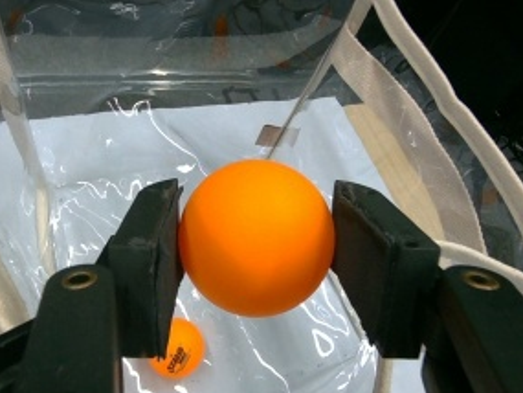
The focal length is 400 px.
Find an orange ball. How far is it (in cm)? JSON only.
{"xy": [184, 357], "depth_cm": 26.5}
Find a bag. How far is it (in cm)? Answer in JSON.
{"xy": [147, 76], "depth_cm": 32.6}
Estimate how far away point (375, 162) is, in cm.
45.1
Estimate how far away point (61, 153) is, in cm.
35.5
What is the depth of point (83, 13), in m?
0.249
